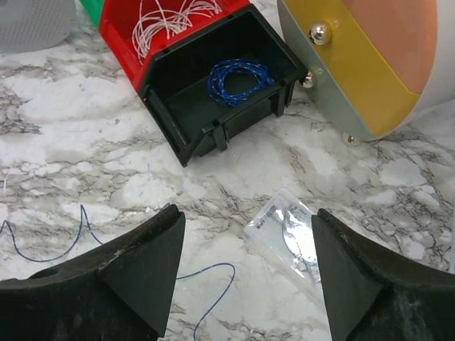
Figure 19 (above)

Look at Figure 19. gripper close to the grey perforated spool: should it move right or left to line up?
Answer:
Left
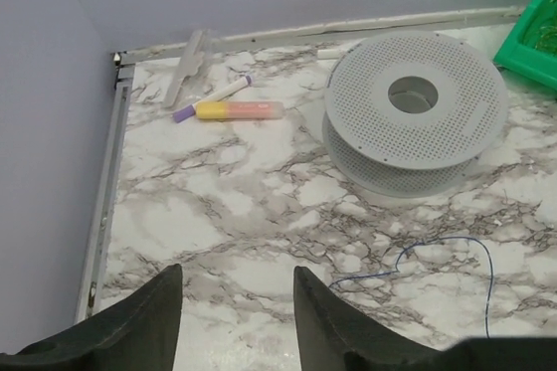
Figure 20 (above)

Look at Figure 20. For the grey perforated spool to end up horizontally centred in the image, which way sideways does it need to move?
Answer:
Left
